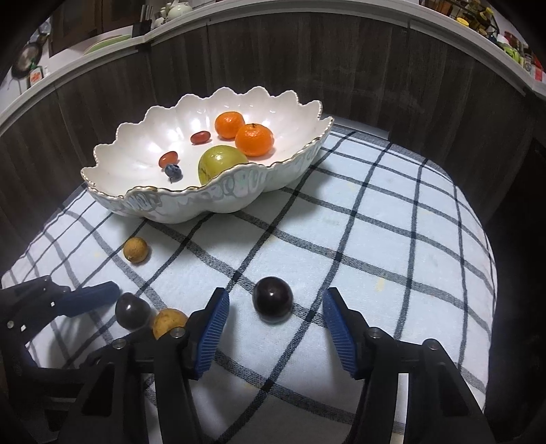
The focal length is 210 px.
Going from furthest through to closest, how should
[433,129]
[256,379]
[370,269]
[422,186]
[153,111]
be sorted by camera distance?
[433,129], [153,111], [422,186], [370,269], [256,379]

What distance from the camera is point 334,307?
10.0 cm

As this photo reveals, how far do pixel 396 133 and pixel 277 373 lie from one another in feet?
1.925

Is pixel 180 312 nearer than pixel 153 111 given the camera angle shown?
Yes

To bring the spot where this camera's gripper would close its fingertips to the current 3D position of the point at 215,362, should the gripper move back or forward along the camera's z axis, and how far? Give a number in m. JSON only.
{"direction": "back", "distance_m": 0.020}

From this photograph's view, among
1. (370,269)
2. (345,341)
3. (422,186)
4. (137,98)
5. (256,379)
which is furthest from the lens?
(137,98)

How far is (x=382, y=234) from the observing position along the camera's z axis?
0.562ft

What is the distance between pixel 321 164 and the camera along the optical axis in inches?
9.61

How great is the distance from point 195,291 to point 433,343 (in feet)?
0.489

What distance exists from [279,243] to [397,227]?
11.3 centimetres

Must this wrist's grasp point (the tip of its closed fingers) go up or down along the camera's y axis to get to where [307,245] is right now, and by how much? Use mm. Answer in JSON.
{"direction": "up", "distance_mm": 29}

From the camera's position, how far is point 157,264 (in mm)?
155

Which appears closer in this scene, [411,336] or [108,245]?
[411,336]

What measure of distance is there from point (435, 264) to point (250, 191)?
0.166 metres

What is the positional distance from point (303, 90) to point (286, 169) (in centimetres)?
49.6

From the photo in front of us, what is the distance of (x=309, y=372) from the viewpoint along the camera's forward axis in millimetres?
104

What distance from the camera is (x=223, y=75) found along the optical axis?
53.8 centimetres

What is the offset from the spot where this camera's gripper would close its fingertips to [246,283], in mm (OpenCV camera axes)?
(-21, -2, 17)

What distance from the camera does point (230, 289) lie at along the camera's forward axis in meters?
0.143

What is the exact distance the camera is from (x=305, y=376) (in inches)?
4.03

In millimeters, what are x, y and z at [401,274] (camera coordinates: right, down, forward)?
(99, 31, 143)

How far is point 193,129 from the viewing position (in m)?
0.290

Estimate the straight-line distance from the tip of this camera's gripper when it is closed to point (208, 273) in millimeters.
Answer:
56

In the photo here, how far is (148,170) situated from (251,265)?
20.3 cm

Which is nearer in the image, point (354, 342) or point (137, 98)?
point (354, 342)

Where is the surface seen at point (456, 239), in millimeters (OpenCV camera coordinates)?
(189, 5, 159)

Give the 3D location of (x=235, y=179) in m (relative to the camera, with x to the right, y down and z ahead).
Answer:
(-0.024, -0.033, 0.120)
